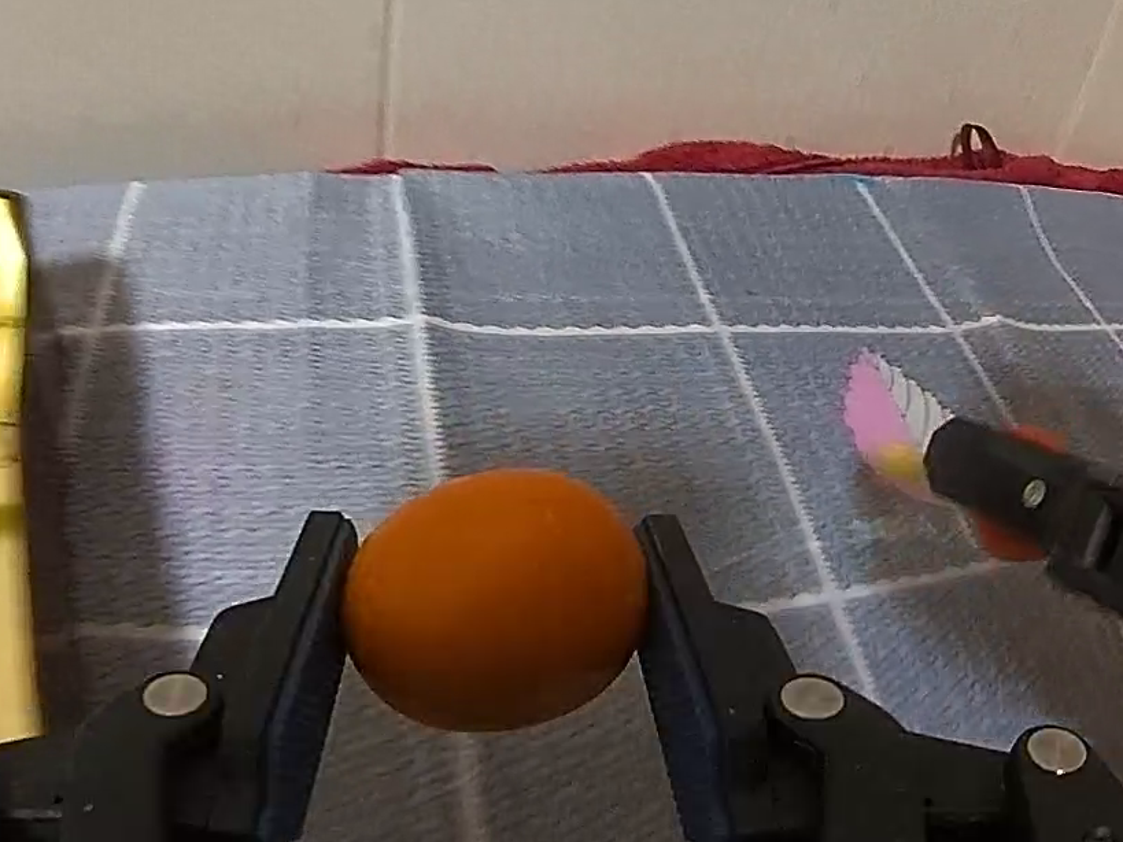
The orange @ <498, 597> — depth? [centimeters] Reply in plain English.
The orange @ <498, 597> lies at roughly 9.6 cm from the camera.
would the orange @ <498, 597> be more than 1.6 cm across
yep
